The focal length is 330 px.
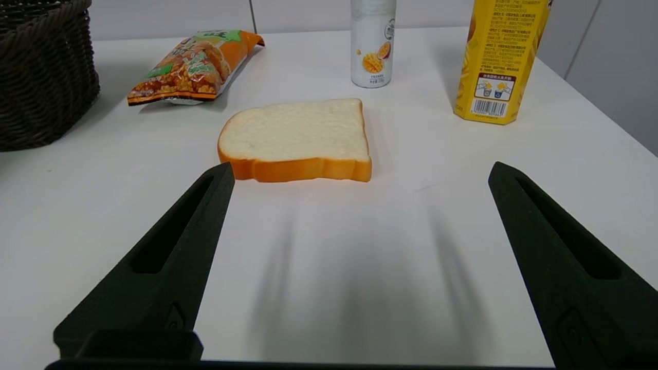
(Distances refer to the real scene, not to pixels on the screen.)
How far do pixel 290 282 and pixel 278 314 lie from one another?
22 mm

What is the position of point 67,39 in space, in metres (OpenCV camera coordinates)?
(-0.282, -0.157, 0.355)

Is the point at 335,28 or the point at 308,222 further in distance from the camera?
the point at 335,28

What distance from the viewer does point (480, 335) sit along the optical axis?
0.588 feet

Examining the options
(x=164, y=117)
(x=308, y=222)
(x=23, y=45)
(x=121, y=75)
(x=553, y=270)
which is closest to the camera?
(x=553, y=270)

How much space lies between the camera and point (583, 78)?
2.115ft

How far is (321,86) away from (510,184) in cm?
34.4

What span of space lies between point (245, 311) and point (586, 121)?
357mm

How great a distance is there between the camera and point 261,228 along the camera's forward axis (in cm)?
24.8

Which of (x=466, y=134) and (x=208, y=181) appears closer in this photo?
(x=208, y=181)

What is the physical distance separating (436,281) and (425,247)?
2.6 centimetres

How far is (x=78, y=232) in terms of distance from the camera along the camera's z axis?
0.843ft

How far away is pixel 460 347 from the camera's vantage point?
17.5 cm

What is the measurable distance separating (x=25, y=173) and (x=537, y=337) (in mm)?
444

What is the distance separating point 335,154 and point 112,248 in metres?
0.18

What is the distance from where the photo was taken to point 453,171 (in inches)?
11.09

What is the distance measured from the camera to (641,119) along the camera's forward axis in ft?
2.26

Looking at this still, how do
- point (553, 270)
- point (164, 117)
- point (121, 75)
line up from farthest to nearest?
point (121, 75) → point (164, 117) → point (553, 270)

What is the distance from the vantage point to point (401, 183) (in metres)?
0.28

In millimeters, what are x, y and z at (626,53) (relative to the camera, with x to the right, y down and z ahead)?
(540, -240, 601)

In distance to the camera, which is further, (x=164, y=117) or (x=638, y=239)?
(x=164, y=117)

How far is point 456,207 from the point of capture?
25.1 cm

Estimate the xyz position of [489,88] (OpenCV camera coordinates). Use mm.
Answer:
(151, -92, 311)
